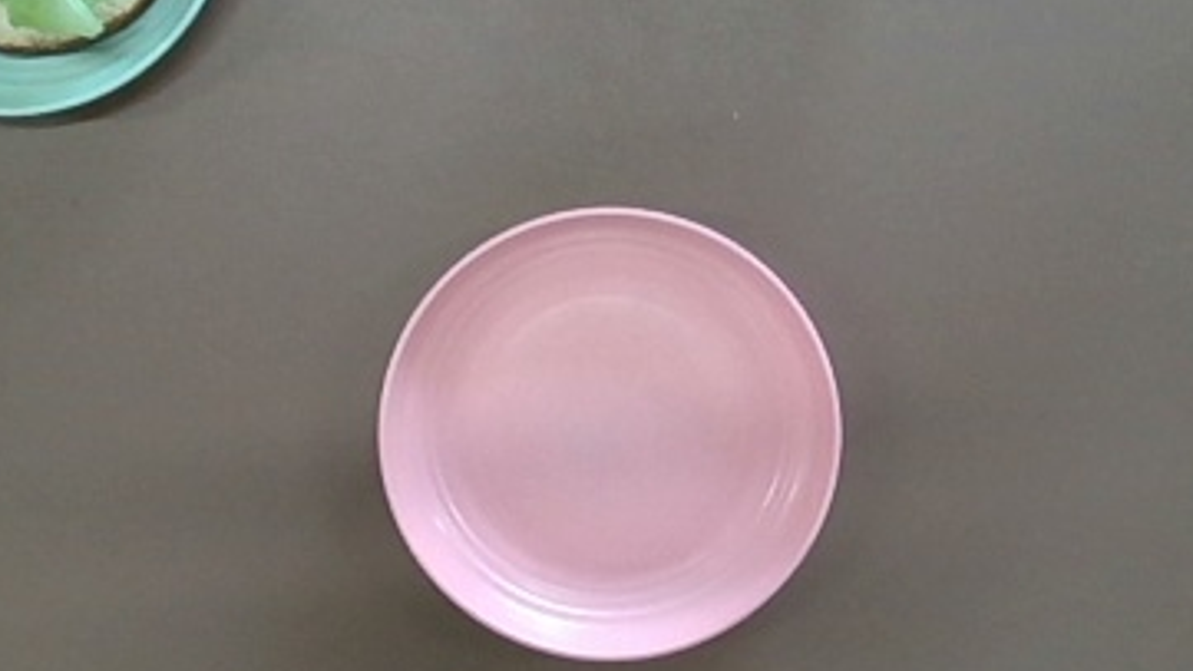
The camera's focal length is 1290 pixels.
How wide is the pink plate from the gripper's point of view? No need to be exact.
Answer: 19 centimeters
